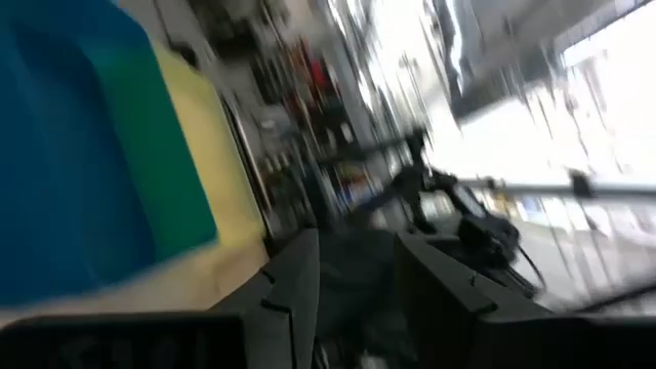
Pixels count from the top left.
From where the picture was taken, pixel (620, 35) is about 2012 millimetres away.
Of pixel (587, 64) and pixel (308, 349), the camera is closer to pixel (308, 349).
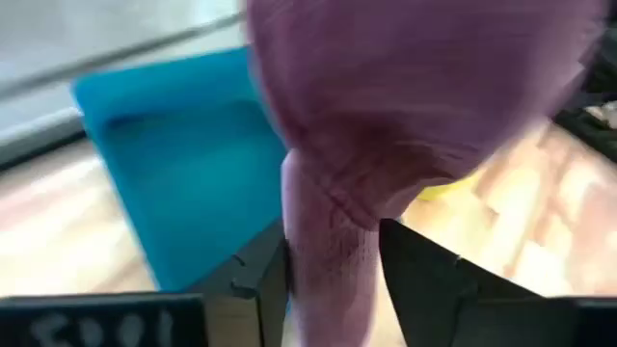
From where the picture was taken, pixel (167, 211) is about 293 millimetres away.
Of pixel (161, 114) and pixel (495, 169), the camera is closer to pixel (161, 114).
